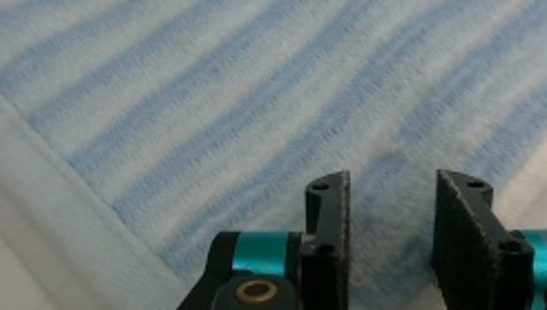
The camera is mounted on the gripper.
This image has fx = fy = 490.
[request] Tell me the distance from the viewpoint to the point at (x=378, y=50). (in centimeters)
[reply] Depth: 14.4cm.
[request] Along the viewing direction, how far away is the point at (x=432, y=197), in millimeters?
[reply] Roughly 116mm from the viewpoint.
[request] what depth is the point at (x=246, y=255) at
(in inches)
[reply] Estimated at 3.2in.
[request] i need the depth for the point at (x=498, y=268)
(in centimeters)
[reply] The camera is 6.4cm from the point at (x=498, y=268).
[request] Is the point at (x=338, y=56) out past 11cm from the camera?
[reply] Yes.
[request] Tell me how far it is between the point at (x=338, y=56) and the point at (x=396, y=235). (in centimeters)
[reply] ~5.8cm
